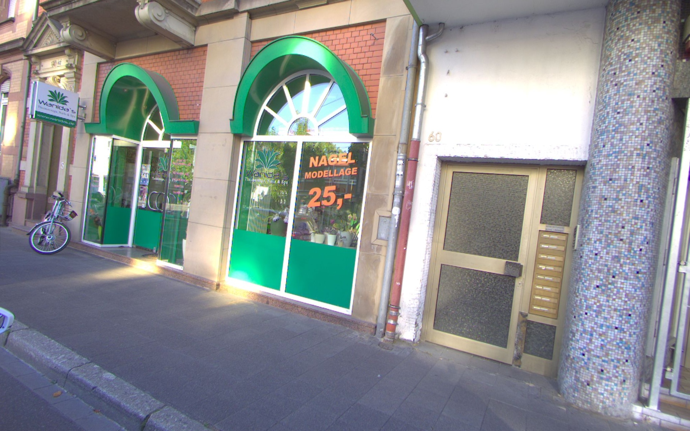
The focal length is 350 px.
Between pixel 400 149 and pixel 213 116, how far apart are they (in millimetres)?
3302

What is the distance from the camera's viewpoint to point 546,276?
3.87 m

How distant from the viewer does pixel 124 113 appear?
7.30m

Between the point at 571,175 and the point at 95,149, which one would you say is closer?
the point at 571,175

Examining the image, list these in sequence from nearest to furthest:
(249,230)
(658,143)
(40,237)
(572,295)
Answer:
(658,143) → (572,295) → (249,230) → (40,237)

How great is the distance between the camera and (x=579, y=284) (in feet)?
10.8

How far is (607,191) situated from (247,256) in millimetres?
4599

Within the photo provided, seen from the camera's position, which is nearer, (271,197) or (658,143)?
(658,143)

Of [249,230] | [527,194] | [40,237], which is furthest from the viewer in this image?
[40,237]

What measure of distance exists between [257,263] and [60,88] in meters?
7.36

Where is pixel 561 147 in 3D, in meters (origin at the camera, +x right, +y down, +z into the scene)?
(2.21, -0.77, 3.66)

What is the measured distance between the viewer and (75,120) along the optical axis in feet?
24.7

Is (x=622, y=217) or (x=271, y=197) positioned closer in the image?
(x=622, y=217)

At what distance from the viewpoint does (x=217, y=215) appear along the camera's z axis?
566 cm

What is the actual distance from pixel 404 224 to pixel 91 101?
7465 millimetres

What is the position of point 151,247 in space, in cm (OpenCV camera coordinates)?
(-414, 46, 751)

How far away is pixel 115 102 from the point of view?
7032 millimetres

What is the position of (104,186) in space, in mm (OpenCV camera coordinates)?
(-5367, -816, 7846)

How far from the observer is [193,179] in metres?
6.46

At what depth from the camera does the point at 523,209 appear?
402 cm

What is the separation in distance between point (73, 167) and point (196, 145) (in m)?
3.87

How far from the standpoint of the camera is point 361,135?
463 cm

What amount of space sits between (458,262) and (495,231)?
1.81 ft
